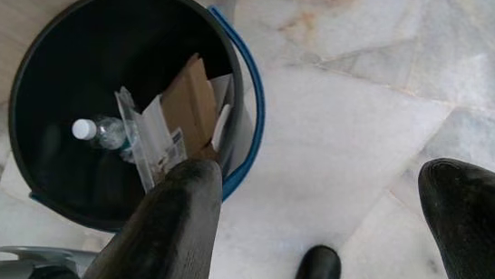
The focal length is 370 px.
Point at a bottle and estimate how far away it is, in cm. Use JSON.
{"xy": [104, 132], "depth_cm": 54.0}
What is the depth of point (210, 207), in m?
0.09
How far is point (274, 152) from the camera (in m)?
0.66
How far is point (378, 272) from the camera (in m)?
0.61
